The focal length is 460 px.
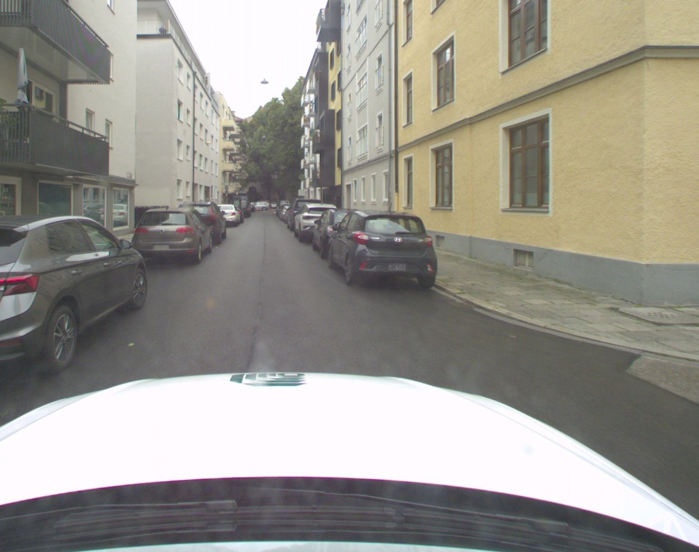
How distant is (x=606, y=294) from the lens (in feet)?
28.7

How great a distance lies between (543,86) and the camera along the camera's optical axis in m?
9.99

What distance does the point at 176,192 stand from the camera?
29.1 meters

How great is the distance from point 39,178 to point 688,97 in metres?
13.7

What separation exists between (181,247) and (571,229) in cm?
839

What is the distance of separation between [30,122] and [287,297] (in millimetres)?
6123

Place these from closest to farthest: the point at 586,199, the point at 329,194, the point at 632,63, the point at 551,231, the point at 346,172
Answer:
the point at 632,63 → the point at 586,199 → the point at 551,231 → the point at 346,172 → the point at 329,194

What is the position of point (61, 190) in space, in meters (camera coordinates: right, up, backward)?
(-8.94, 2.51, -12.54)

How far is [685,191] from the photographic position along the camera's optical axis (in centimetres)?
807

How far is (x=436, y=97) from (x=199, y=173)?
28.1 metres

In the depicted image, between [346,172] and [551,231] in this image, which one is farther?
[346,172]

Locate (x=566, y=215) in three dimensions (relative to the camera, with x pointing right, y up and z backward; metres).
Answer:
(4.06, 1.23, -9.75)

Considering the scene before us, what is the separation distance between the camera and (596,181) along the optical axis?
8.90 m

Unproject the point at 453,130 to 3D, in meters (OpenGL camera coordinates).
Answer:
(3.03, 4.38, -14.17)

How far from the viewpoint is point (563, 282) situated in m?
9.86

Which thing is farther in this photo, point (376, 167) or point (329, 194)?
point (329, 194)

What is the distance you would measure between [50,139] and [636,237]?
11.0m

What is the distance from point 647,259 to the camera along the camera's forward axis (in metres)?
8.12

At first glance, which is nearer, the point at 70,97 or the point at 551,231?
the point at 551,231

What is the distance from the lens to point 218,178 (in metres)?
51.6

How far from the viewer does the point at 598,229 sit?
894cm

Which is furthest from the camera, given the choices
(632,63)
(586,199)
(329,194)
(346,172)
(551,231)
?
(329,194)

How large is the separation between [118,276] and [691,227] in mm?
8564
